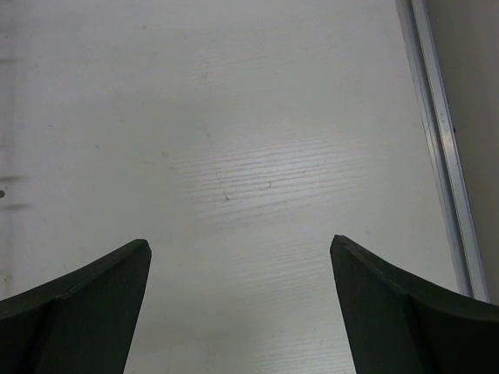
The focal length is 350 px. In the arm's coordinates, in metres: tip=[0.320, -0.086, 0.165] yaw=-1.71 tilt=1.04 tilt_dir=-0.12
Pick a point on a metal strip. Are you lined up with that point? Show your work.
Metal strip: at (410, 1)
Where the gripper would land, going straight down: (251, 250)
Offset right in the picture ≈ 0.153 m
Offset up in the picture ≈ 0.233 m
Picture right, in the arm's axes = (cos(yaw), sin(yaw)) = (cos(-1.71), sin(-1.71)) = (-0.139, -0.990)
Picture up, in the arm's axes = (-sin(yaw), cos(yaw)) = (0.990, -0.139)
Move = offset right · picture right + offset up · picture up = 0.153 · (-0.139, -0.990) + 0.233 · (0.990, -0.139) = (0.209, -0.184) m
New position = tip + move = (0.320, -0.086) + (0.209, -0.184) = (0.529, -0.270) m
Length of the move = √(0.209² + (-0.184)²) = 0.278 m
Lined up (within 0.02 m)? 0.278 ≥ 0.02, so no
